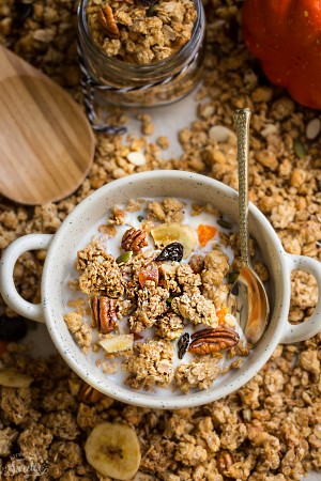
line length the gold spoon @ (247,276) to the spoon handle @ (243,177) (centimetres):
6
the speckled bowl rim @ (144,397) z-depth (centimetres):
66
the spoon handle @ (243,177) depth (from camera) (centimetres):
66
real distance the pecan half @ (213,340) to the speckled bowl rim @ (144,397) (centimetres):
5
3D dist the surface at (10,293) to the surface at (238,37) (centimetres):
24
the gold spoon distance from lens (centimetres):
68
the pecan half @ (213,340) depth (from camera) (centimetres):
67
the surface at (310,153) → the surface at (52,32) length (centimetres):
19
